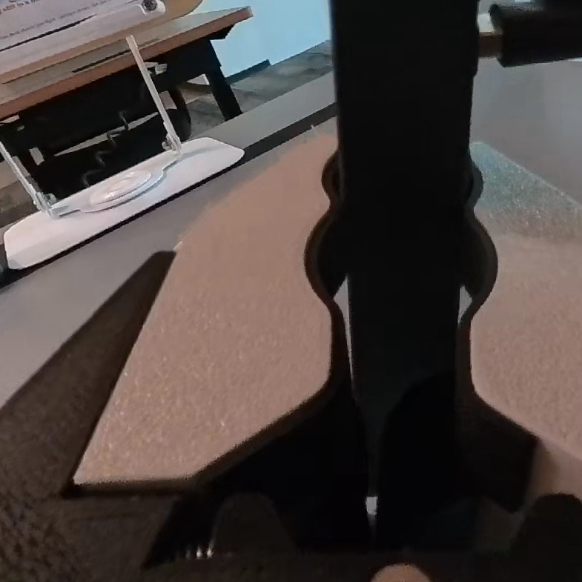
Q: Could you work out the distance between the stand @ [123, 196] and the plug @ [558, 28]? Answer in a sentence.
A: The straight-line distance between the stand @ [123, 196] and the plug @ [558, 28] is 22.3 inches.
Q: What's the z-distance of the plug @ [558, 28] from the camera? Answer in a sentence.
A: The z-distance from the camera to the plug @ [558, 28] is 3.3 inches.
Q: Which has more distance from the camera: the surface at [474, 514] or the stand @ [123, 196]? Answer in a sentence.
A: Between the surface at [474, 514] and the stand @ [123, 196], the one that lies farther from the camera is the stand @ [123, 196].
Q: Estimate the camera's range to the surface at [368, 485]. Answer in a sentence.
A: The surface at [368, 485] lies at roughly 5.9 inches from the camera.
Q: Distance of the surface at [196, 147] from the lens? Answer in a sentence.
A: The photo places the surface at [196, 147] at a depth of 27.0 inches.
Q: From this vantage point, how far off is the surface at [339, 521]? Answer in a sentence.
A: The camera is separated from the surface at [339, 521] by 7.6 inches.
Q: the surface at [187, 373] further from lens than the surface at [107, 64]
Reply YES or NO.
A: NO
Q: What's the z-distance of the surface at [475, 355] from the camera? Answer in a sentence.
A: Looking through the camera, the surface at [475, 355] is about 3.0 inches away.
